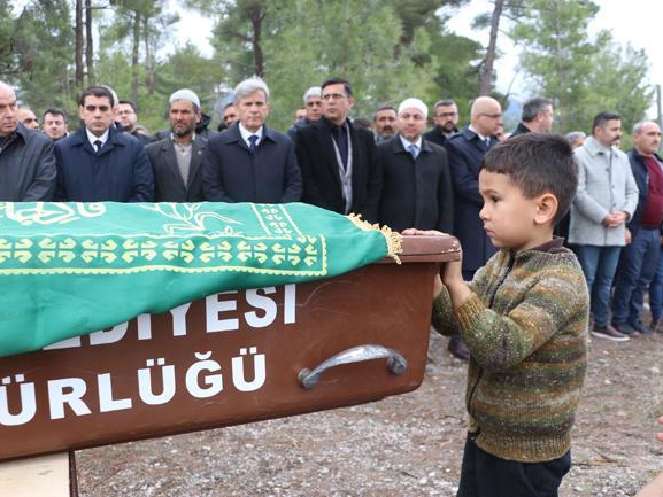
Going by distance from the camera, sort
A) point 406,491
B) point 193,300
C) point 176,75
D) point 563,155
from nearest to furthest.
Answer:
point 193,300 < point 563,155 < point 406,491 < point 176,75

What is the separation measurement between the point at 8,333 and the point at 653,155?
18.5 ft

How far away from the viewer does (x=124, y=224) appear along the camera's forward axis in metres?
1.33

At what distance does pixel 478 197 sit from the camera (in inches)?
174

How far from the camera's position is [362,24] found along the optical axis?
32.0 feet

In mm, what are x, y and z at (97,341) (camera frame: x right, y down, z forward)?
(-458, 182, 1238)

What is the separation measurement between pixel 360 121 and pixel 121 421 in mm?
5819

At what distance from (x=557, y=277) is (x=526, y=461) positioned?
45cm

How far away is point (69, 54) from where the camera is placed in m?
9.94

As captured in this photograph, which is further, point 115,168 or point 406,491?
point 115,168

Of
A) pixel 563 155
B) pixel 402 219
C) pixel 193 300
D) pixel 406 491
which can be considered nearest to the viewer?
pixel 193 300

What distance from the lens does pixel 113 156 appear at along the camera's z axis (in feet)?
11.6

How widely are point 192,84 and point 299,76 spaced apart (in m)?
11.3

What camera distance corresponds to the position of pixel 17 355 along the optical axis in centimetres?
119

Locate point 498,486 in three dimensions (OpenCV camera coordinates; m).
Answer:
(0.40, 0.58, 1.55)

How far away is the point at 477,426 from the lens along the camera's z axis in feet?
5.30

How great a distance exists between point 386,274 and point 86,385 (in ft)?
2.19

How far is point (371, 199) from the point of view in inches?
166

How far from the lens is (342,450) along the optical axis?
9.79 feet

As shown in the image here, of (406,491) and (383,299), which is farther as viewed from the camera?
(406,491)

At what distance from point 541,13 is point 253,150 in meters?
14.3

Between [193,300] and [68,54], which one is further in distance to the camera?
[68,54]

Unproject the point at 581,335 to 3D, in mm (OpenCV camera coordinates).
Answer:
(592, 206, 1508)
